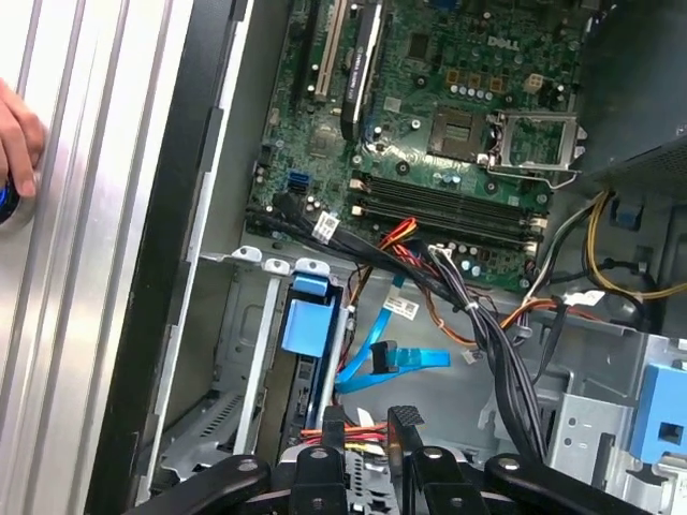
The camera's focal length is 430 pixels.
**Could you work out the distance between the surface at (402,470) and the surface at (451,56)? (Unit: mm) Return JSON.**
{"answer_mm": 340}

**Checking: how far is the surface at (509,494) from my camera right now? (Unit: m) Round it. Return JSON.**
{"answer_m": 0.10}

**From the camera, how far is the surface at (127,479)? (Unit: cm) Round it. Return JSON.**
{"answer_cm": 20}

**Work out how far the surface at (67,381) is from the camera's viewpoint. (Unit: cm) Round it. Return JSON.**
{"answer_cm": 38}

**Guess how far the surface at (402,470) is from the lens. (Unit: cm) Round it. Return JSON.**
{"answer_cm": 12}

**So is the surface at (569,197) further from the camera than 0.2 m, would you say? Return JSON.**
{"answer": true}

